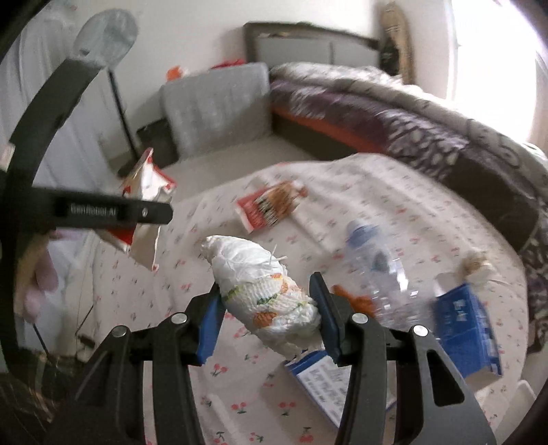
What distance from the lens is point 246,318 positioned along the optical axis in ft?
0.292

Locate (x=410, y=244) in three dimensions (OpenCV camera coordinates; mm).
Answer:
(202, 25, 254)

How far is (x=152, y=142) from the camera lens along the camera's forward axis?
104.5 centimetres

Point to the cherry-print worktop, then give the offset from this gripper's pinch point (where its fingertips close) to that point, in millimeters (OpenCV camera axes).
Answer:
[394,192], offset (225, -99, 203)

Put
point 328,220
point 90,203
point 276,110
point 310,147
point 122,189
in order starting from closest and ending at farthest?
point 90,203 → point 122,189 → point 328,220 → point 310,147 → point 276,110

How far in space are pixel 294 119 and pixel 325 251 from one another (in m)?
0.963

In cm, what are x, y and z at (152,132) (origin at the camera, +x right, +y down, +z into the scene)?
(-68.7, -55.4, 101.4)

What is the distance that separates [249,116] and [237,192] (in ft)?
3.345

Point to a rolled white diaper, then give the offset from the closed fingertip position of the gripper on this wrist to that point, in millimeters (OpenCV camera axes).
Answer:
(265,294), offset (-3, -6, -38)

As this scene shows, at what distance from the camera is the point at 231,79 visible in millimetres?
998

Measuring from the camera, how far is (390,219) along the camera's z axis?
295 millimetres

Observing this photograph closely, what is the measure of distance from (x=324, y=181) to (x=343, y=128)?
451mm

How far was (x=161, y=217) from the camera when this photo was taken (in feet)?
0.497

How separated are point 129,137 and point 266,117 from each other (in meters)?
0.936

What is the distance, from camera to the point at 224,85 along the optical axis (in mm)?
1006

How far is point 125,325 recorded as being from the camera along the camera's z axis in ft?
0.659

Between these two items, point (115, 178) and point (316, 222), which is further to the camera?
point (115, 178)

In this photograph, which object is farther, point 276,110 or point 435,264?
point 276,110

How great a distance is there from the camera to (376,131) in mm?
549
